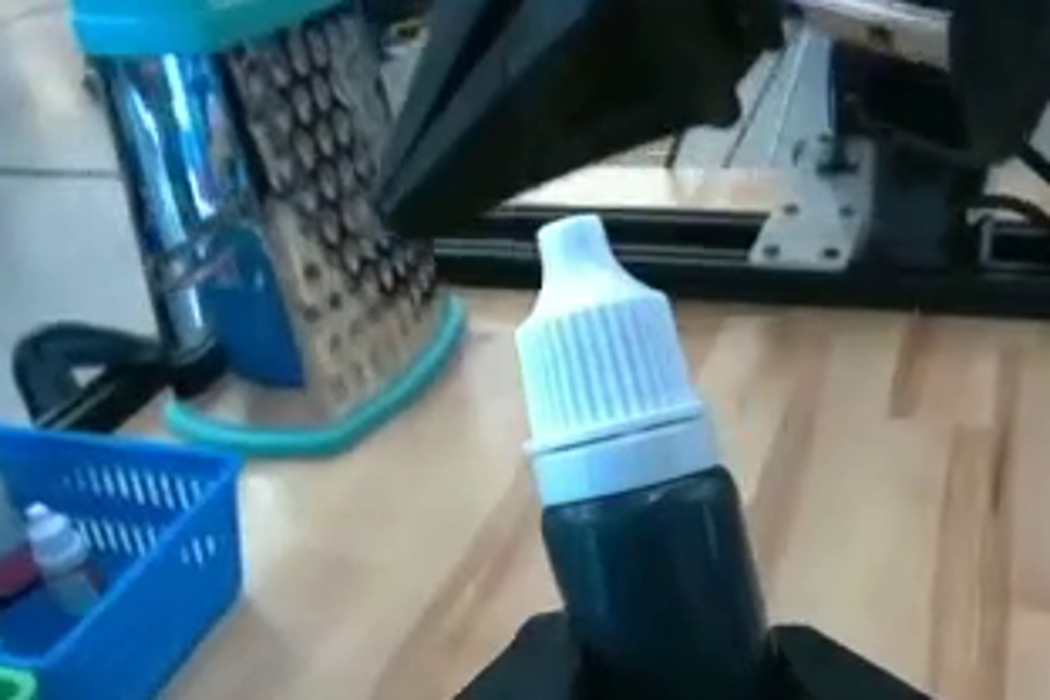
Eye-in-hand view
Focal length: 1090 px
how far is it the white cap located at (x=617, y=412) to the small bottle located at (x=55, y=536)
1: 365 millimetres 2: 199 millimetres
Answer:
1: 365 millimetres
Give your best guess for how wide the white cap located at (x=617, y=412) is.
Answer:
14 millimetres.
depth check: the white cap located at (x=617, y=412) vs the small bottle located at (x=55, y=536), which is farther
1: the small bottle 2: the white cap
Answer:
1: the small bottle
